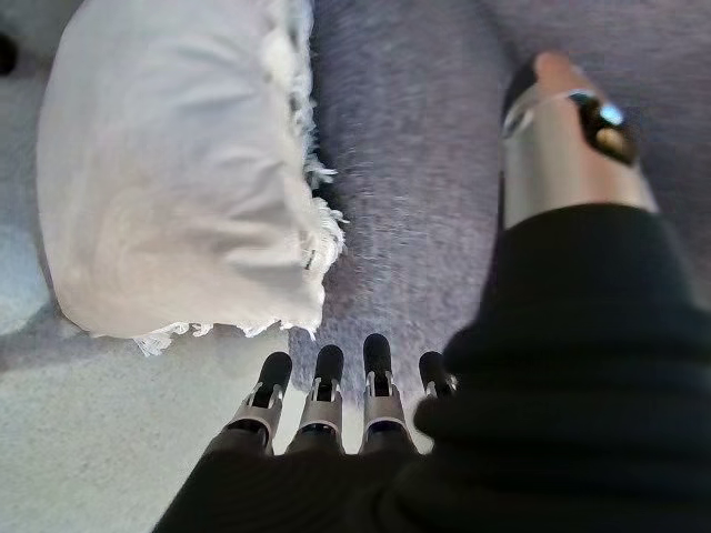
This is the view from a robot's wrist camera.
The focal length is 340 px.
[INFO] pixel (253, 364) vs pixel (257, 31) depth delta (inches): 13
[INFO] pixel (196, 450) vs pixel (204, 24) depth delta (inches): 10
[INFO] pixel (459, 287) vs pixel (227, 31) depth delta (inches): 4
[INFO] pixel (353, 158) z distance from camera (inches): 11
